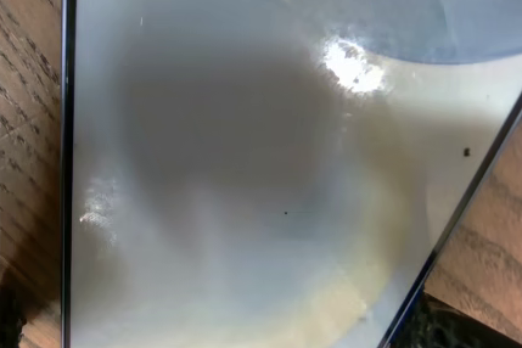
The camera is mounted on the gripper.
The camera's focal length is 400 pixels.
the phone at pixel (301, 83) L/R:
right
